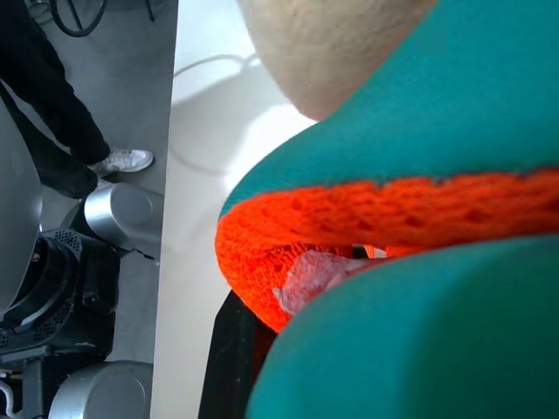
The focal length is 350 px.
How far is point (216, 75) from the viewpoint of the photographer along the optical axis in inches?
14.69

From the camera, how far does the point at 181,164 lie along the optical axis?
1.050 ft

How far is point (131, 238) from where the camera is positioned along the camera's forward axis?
12.29 inches

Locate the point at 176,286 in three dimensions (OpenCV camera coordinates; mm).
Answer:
(-76, 60, 271)

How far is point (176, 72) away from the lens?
1.272 ft

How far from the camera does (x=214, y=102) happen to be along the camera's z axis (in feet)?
1.150

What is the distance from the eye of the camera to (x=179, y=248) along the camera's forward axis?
0.950 ft

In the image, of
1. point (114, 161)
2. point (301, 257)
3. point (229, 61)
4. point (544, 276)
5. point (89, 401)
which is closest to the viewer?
point (544, 276)

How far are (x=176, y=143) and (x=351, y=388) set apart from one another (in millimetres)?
320

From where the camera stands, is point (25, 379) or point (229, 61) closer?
point (25, 379)

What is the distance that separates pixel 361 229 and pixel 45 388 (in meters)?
0.306

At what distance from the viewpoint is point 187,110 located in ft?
1.157

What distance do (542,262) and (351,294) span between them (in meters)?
0.023

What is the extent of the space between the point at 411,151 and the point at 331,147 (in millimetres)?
11

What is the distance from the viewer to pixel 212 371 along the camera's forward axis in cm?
6.5

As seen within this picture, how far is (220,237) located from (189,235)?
237 millimetres

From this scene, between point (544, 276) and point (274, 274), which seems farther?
point (274, 274)

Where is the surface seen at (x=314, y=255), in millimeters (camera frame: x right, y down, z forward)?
(7, 8, 61)

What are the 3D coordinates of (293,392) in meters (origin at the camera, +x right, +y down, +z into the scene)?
(0.003, 0.024, 0.046)

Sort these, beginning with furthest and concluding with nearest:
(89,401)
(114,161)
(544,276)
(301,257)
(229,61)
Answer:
1. (114,161)
2. (229,61)
3. (89,401)
4. (301,257)
5. (544,276)

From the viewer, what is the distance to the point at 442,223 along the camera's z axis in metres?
0.044
